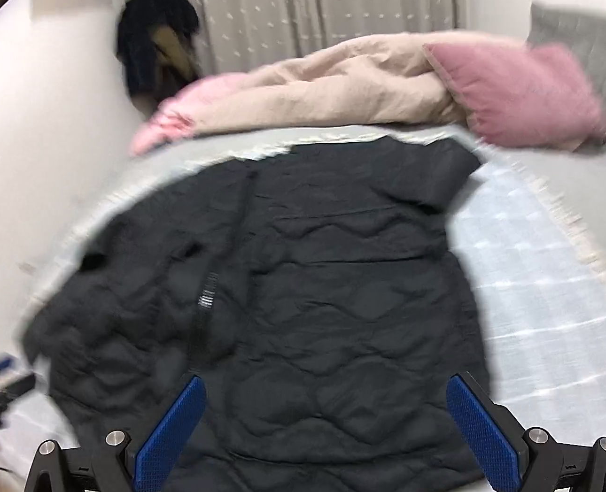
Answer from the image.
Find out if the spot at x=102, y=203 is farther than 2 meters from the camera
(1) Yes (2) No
(2)
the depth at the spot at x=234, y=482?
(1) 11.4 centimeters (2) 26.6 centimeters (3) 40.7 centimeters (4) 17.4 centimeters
(4)
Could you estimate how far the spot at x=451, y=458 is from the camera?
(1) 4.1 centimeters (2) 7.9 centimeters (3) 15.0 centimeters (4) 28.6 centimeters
(3)
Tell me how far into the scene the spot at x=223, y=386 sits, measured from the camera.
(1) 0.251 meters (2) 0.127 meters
(1)
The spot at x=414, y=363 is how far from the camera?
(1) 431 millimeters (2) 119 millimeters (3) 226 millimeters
(3)
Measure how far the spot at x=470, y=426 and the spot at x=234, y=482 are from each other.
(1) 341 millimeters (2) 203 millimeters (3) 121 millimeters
(2)
